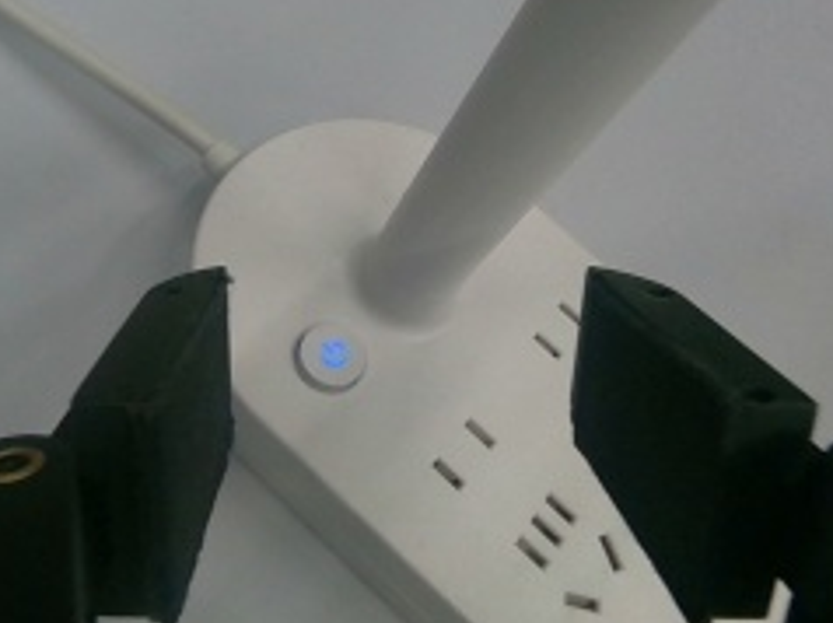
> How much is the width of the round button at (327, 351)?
About 1.6 centimeters.
